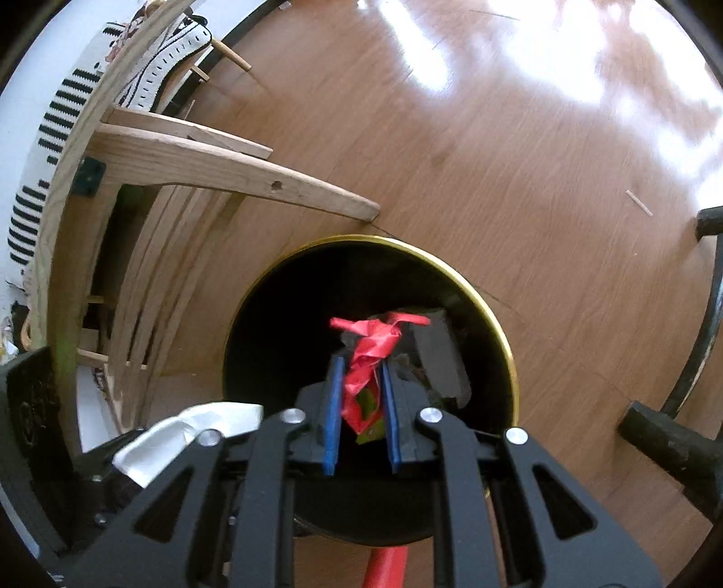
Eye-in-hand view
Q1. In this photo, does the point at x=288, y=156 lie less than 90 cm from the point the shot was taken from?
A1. yes

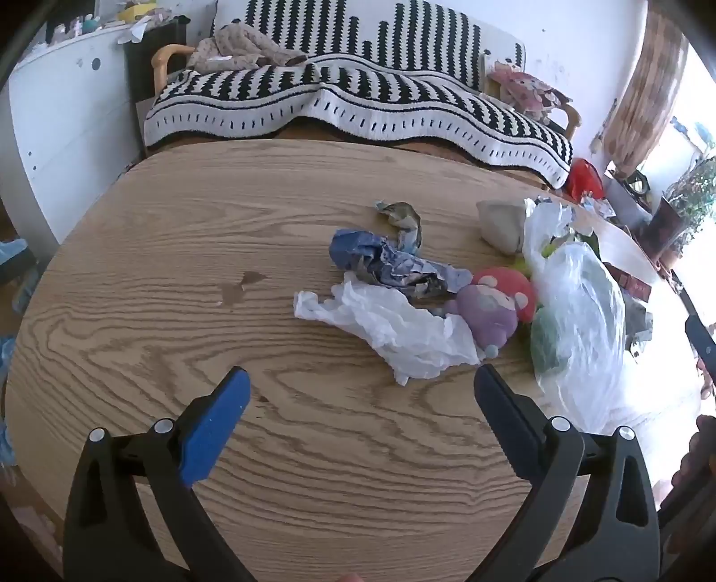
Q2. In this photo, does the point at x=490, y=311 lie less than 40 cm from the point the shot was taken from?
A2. yes

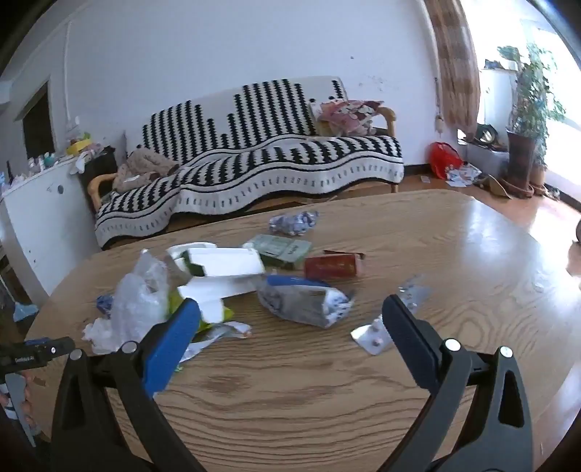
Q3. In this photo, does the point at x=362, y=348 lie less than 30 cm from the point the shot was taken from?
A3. yes

